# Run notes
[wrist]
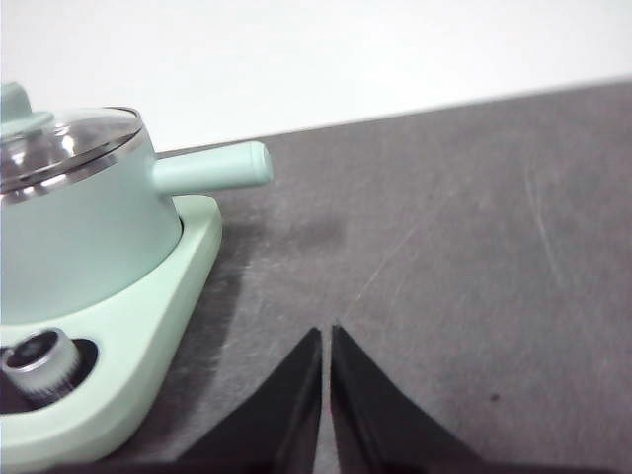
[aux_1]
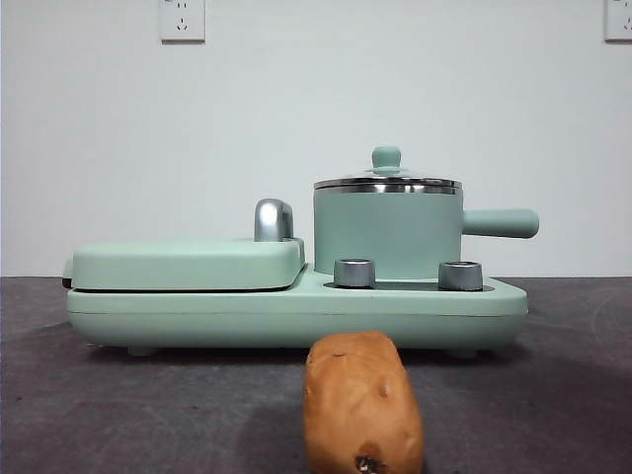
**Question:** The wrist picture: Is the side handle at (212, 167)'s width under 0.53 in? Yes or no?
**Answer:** No.

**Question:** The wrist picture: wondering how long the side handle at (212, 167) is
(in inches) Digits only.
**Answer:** 3.3

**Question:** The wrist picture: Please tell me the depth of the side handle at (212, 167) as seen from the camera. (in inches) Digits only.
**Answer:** 12.0

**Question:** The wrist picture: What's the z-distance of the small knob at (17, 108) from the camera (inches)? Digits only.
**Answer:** 11.3

